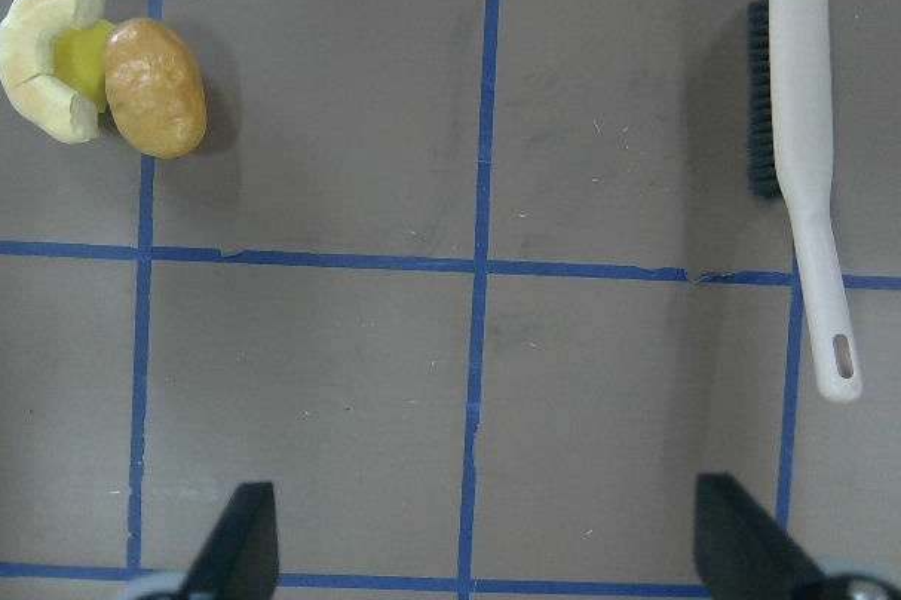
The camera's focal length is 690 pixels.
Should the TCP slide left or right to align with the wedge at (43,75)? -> left
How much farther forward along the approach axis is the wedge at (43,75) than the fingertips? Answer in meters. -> 0.297
